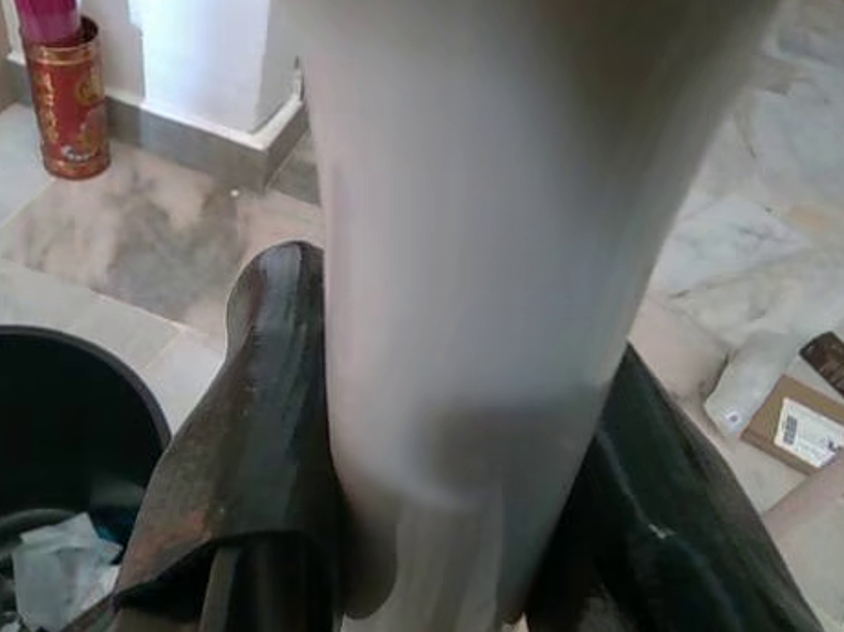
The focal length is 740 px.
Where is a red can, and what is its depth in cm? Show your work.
Position in the image: (64, 72)
Edge pixels: (33, 103), (103, 96)
Size in the image = √((103 - 33)² + (103 - 96)²) = 70 px
Real size ≈ 9.4 cm
Depth = focal length · real size / size in the image = 740 · 9.4 / 70 = 99.4 cm
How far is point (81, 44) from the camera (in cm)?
98.7
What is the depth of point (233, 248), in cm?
109.5
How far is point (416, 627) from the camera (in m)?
0.071
